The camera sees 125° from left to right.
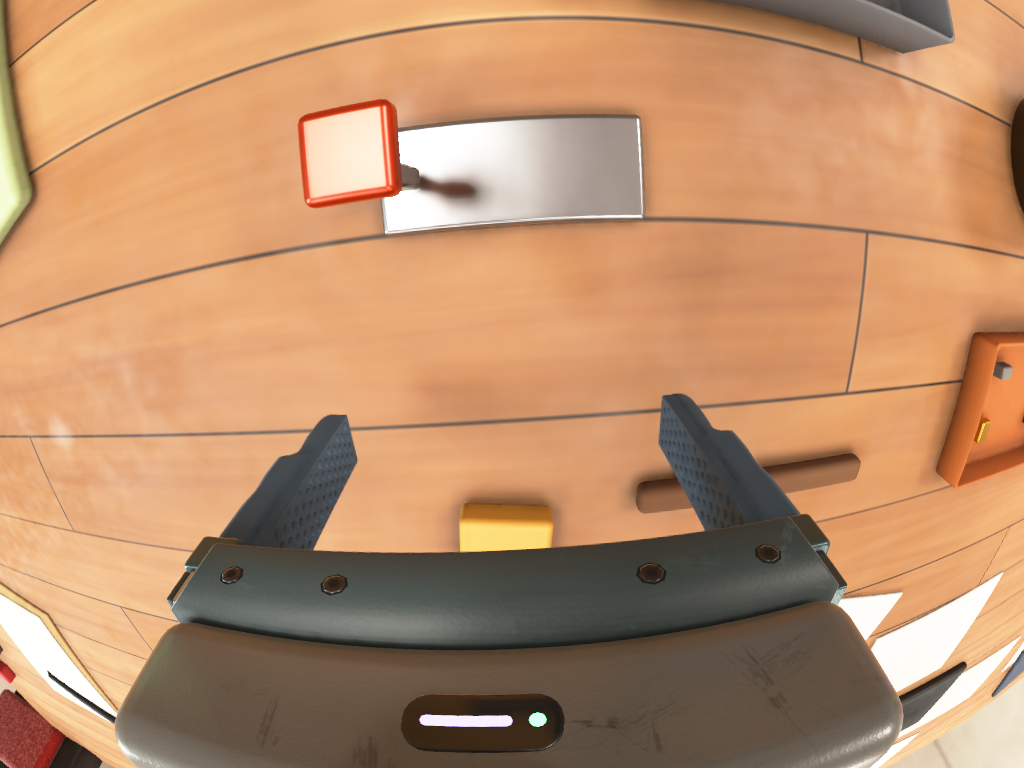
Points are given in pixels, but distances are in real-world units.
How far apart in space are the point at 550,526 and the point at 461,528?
49mm

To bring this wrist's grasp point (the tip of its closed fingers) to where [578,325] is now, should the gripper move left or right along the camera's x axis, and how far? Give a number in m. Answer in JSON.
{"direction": "right", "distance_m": 0.035}

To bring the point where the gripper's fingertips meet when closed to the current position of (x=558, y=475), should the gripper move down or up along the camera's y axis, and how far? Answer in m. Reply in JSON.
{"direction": "down", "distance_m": 0.035}

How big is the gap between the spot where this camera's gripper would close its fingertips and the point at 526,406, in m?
0.08

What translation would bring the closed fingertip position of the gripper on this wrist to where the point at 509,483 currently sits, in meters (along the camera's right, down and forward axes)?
(0.001, 0.040, 0.096)

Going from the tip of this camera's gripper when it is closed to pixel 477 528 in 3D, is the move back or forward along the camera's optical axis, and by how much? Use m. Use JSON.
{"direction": "forward", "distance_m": 0.083}

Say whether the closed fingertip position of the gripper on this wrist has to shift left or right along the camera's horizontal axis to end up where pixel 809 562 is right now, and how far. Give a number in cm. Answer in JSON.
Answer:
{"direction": "right", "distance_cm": 5.1}

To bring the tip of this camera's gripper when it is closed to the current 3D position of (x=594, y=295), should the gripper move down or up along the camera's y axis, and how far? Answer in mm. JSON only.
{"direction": "up", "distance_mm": 59}

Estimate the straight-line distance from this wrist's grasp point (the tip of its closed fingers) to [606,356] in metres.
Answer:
0.09

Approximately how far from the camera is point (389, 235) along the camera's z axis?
201 millimetres

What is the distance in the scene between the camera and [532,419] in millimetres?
244

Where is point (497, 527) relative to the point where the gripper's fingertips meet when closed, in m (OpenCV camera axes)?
(-0.005, 0.062, 0.083)

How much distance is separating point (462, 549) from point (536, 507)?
0.159ft

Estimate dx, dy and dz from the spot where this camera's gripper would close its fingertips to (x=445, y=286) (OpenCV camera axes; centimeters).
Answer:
(-2.9, -6.2, 5.4)

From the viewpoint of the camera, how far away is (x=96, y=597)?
12.90 inches

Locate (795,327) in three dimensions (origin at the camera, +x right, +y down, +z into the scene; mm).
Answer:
(156, -31, 224)

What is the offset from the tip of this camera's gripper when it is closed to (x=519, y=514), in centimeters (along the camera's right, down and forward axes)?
(0.7, 5.6, 9.0)

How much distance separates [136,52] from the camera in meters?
0.16

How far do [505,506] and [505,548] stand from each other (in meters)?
0.02

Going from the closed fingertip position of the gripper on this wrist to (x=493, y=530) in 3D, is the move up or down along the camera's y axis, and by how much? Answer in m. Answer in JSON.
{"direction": "down", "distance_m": 0.064}
